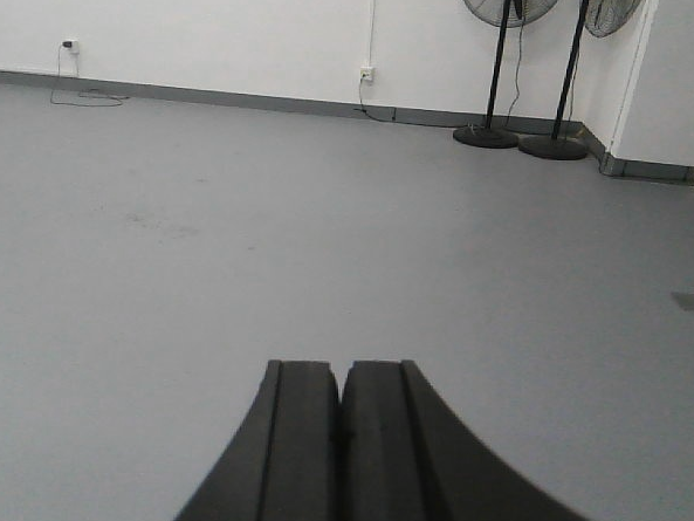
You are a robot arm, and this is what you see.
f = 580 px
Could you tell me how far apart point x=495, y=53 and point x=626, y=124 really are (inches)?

That's roughly 39.4 in.

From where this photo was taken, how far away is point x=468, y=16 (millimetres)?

3542 mm.

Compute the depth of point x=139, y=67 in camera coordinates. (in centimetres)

It's roughly 404.1 cm from the lens.

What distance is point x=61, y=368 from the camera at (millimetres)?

I'd say 1511 mm.

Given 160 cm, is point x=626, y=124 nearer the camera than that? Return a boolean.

False

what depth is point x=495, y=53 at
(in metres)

I'd say 3.617 m.

